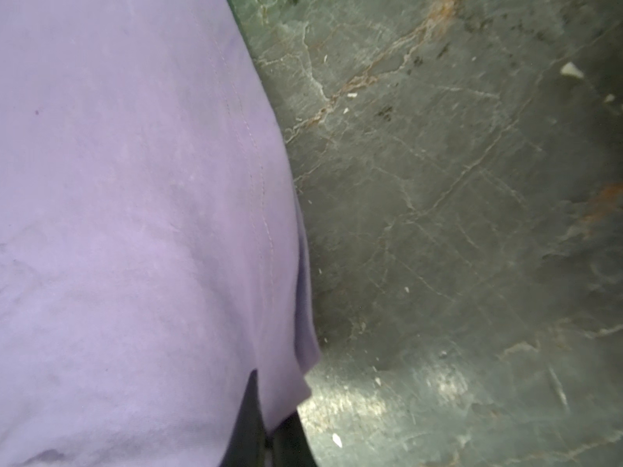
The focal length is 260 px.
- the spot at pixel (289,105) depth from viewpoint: 130mm
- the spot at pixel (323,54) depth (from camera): 130mm
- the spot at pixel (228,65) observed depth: 130mm
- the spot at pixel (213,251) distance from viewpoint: 125mm
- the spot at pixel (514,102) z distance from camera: 125mm
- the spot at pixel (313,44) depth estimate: 130mm
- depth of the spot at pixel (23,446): 120mm
